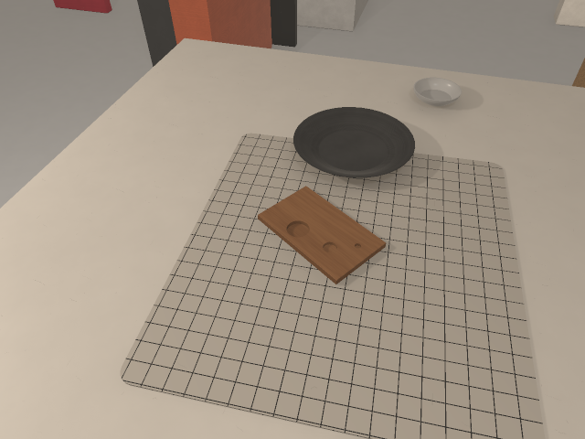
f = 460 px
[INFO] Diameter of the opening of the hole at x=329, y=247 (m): 0.018
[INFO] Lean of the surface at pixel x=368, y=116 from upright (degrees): 59
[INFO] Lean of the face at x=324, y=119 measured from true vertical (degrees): 59
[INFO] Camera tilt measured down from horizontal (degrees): 45
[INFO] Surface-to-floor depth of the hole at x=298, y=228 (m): 0.006
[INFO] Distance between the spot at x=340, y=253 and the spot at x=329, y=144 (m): 0.239
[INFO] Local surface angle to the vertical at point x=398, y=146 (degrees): 60
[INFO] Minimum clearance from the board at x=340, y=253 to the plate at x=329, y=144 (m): 0.030
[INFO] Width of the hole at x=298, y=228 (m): 0.031
